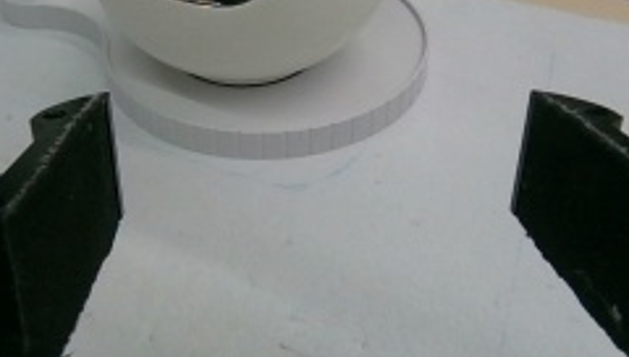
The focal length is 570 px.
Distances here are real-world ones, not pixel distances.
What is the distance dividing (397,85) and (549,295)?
112mm

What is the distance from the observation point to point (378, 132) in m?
0.262

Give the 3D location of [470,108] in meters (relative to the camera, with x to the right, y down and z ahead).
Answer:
(0.074, -0.033, 0.277)

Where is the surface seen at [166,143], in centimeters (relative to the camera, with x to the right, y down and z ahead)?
(-6.7, -1.6, 25.2)

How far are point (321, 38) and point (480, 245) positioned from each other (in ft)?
0.328

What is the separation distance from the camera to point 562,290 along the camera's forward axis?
0.207 metres

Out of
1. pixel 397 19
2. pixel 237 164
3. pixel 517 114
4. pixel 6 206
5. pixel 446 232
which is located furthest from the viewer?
pixel 397 19

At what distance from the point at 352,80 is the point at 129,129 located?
106 millimetres

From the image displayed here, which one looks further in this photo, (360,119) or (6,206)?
(360,119)

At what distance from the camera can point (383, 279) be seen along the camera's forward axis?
206 mm

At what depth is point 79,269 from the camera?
0.295 ft

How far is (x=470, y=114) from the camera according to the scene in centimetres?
27.4

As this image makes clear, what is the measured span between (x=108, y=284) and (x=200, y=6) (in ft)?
0.342

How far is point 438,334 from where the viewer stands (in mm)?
192

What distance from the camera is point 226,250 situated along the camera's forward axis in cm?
21.2

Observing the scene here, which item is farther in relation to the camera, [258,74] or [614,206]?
[258,74]

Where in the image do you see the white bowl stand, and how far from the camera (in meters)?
(268, 43), 0.216 meters

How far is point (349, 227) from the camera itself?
0.223 m
